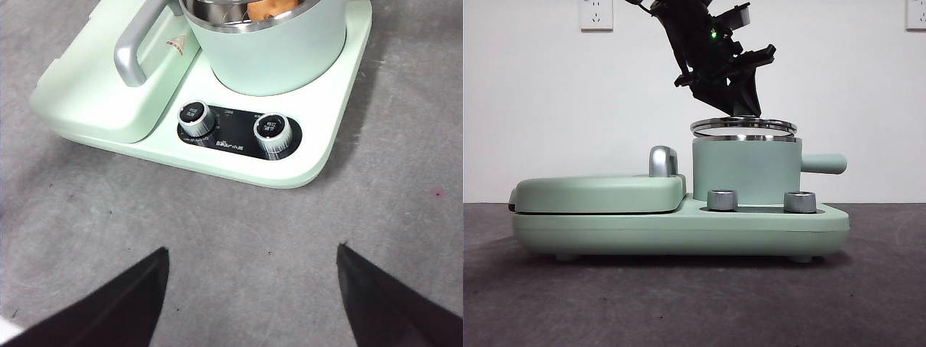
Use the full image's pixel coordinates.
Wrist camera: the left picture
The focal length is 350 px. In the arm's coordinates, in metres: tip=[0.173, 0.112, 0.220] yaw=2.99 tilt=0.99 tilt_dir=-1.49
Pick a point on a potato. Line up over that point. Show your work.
Potato: at (268, 3)
Spot straight below the gripper: (330, 340)
Offset right in the image ≈ -0.002 m
Offset up in the image ≈ 0.228 m
Image right, in the arm's axes = (cos(yaw), sin(yaw)) = (cos(2.99), sin(2.99)) = (-0.989, 0.151)
Image up, in the arm's axes = (-sin(yaw), cos(yaw)) = (-0.151, -0.989)
Move = offset right · image right + offset up · image up = -0.002 · (-0.989, 0.151) + 0.228 · (-0.151, -0.989) = (-0.032, -0.226) m
Target = tip + move = (0.173, 0.112) + (-0.032, -0.226) = (0.141, -0.114) m
Length of the move = √((-0.032)² + (-0.226)²) = 0.228 m
Already lined up (within 0.02 m)? 0.228 ≥ 0.02, so no
